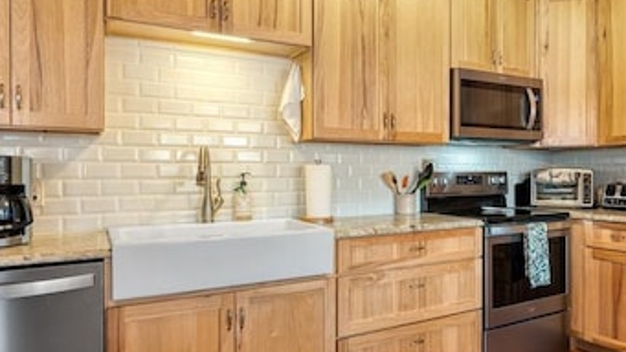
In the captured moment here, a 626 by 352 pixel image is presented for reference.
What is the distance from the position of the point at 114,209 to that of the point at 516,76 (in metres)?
2.47

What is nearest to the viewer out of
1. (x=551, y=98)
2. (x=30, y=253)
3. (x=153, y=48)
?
(x=30, y=253)

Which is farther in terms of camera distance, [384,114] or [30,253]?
[384,114]

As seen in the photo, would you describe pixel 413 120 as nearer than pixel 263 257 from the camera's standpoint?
No

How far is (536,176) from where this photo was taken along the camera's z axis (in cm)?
324

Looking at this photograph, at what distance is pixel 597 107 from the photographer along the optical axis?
9.67ft

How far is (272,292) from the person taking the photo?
2.09 m

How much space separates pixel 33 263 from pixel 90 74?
2.56 ft

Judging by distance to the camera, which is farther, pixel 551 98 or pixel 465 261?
pixel 551 98

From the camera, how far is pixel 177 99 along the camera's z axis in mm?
2525

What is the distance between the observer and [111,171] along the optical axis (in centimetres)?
242

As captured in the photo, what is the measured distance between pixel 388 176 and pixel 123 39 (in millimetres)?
1577

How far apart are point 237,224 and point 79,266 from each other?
0.83 m

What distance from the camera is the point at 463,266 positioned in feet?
8.22

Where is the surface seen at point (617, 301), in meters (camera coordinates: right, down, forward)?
(1.81, 0.75, 2.52)

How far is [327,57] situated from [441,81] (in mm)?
733

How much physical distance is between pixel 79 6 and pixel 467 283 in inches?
86.3

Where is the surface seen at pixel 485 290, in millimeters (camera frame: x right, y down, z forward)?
(987, 651, 2554)

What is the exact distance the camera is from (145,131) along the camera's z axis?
8.13 feet

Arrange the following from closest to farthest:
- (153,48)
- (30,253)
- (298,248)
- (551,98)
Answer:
(30,253)
(298,248)
(153,48)
(551,98)

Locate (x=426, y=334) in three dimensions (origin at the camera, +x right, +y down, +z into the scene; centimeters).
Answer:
(61, 83, 241)

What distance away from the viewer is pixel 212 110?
259 centimetres

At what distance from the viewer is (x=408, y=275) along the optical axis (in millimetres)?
2380
